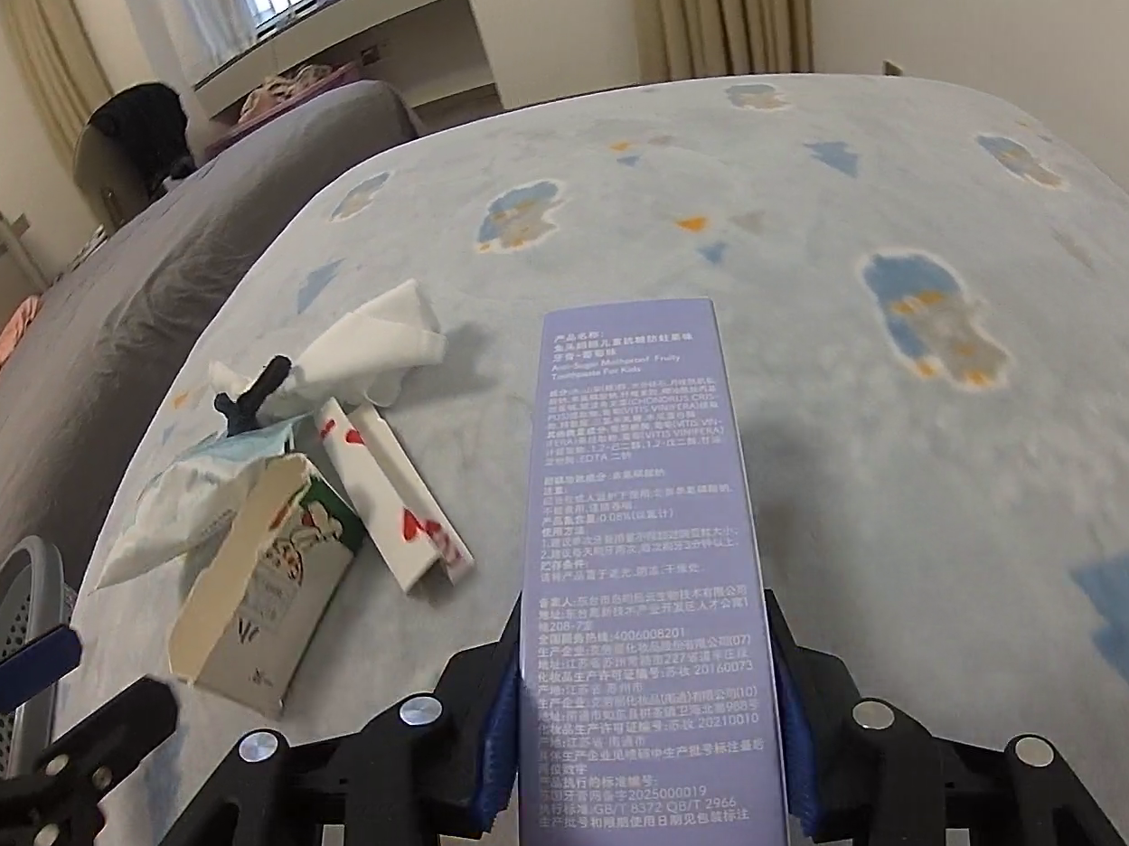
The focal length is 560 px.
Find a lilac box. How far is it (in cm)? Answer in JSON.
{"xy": [654, 828], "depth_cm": 7.3}
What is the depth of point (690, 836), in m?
0.072
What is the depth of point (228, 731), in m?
0.144
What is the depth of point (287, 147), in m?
0.625
